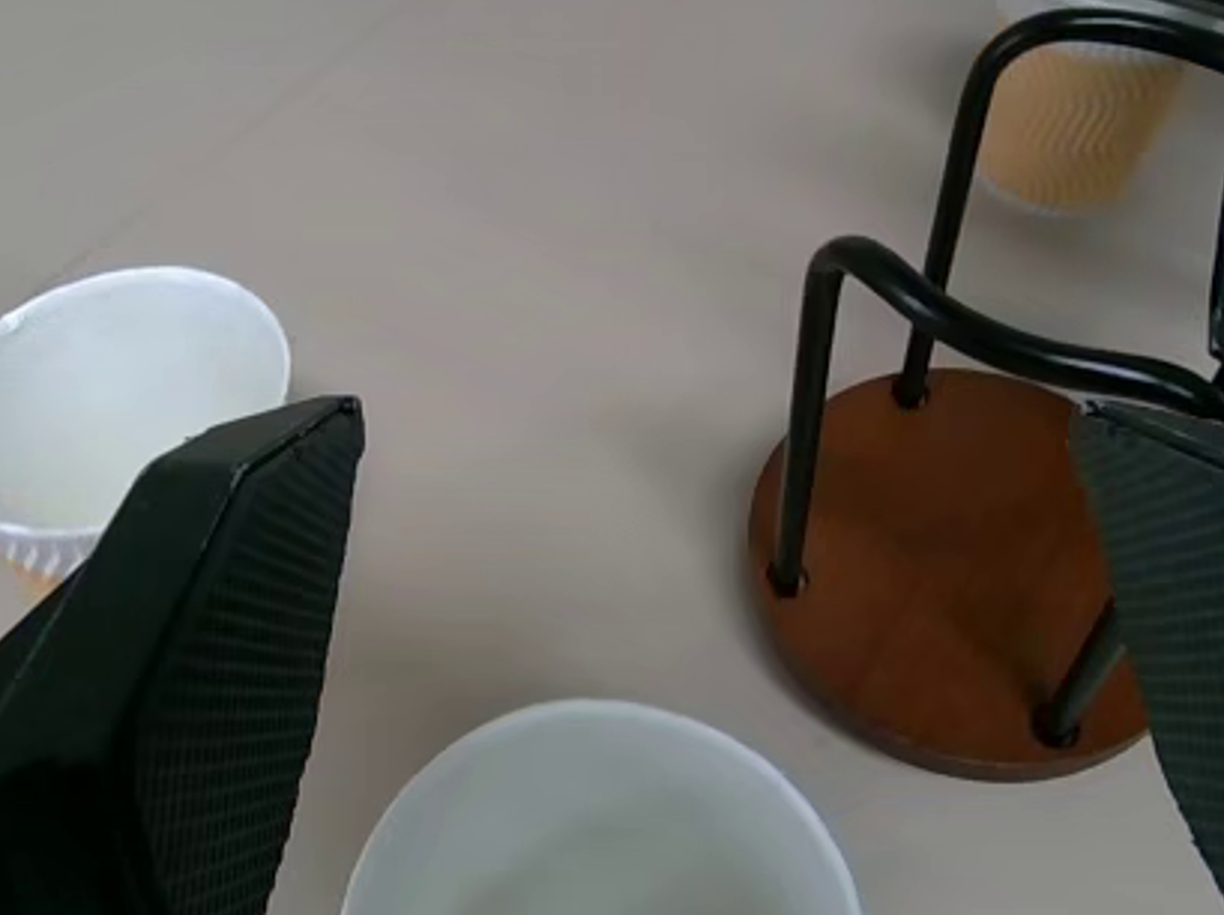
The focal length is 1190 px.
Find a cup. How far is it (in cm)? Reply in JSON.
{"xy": [600, 883], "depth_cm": 22.2}
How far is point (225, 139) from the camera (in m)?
0.439
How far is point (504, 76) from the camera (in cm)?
46.5
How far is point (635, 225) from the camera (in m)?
0.399
